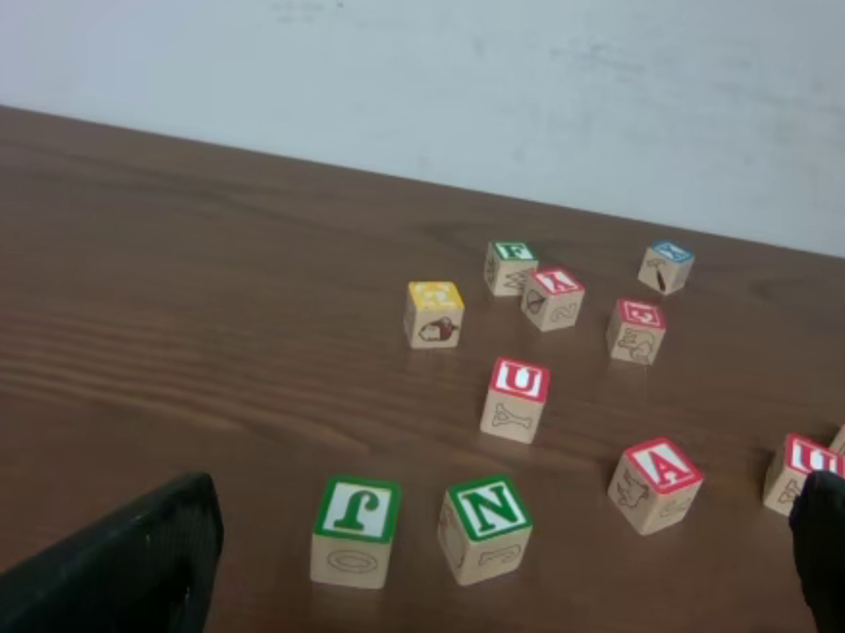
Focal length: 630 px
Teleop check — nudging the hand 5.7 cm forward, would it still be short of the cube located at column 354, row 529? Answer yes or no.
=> yes
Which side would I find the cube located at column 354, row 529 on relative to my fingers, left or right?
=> left
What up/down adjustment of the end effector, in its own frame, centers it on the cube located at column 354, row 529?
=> 11.6 cm down
